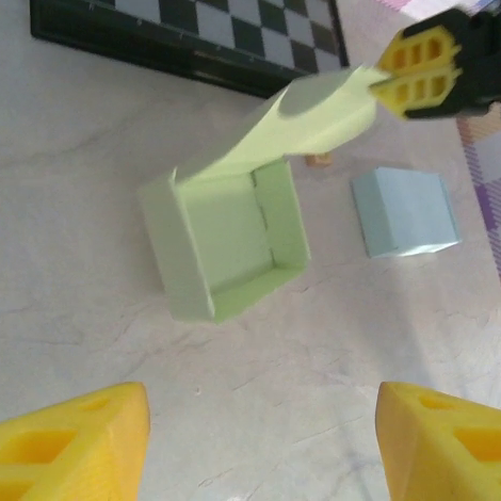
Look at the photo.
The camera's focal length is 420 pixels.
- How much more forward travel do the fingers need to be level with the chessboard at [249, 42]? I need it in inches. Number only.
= 16.4
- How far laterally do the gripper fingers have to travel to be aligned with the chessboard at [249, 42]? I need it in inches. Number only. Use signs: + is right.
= -0.4
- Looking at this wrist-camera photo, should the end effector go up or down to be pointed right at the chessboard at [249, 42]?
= up
